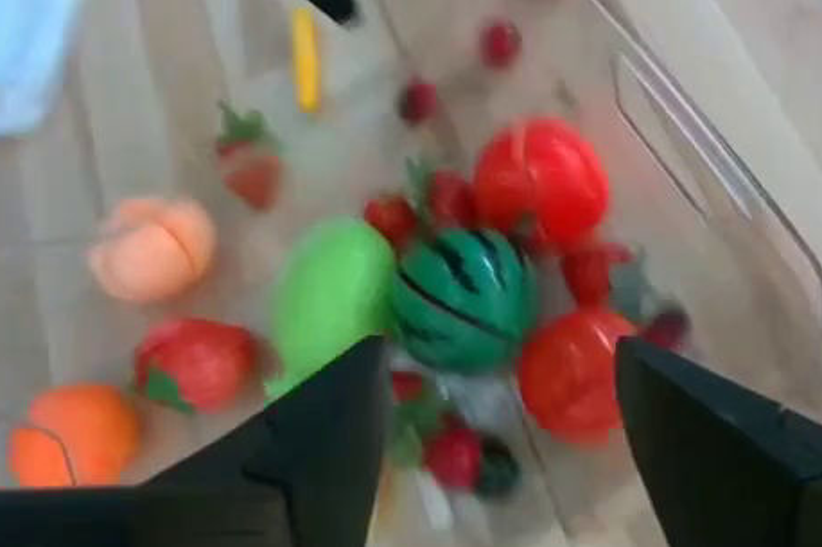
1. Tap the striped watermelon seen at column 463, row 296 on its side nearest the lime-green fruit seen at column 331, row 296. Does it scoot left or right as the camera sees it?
Right
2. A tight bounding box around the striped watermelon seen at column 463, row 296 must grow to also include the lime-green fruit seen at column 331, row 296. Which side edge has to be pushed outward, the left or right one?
Left
